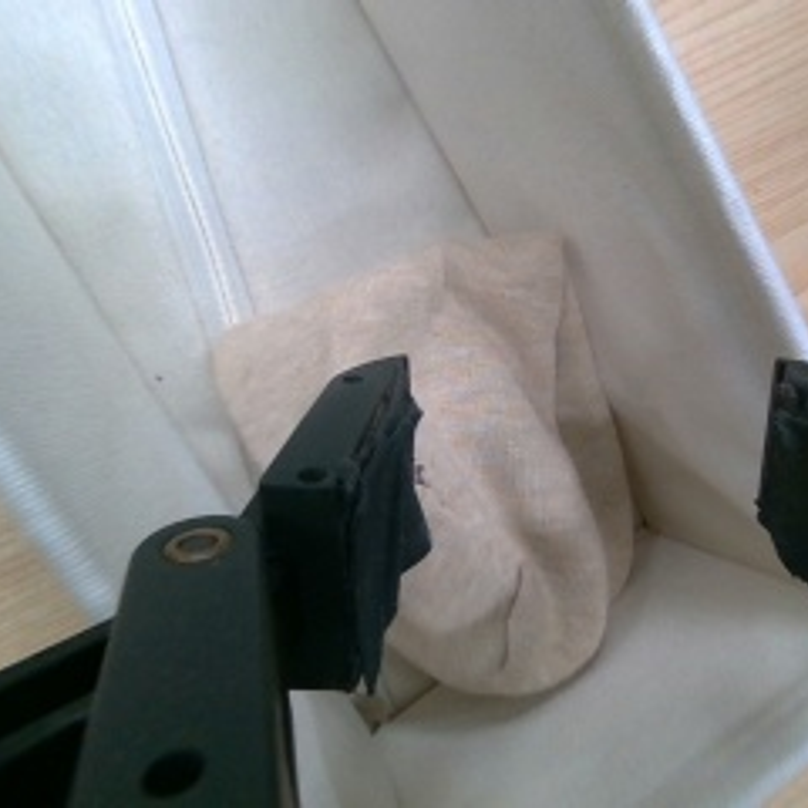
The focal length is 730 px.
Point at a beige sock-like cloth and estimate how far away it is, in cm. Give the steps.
Pixel: (496, 439)
Endpoints: (372, 278), (546, 687)
Span in the image = √((546 - 372)² + (687 - 278)²) = 444 px
Real span ≈ 10.1 cm
Depth = focal length × real span / span in the image = 730 × 10.1 / 444 = 16.6 cm
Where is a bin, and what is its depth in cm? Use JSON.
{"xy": [681, 217], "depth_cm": 12.7}
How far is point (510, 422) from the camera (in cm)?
16.4
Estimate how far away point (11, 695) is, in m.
0.064
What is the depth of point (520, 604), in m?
0.160
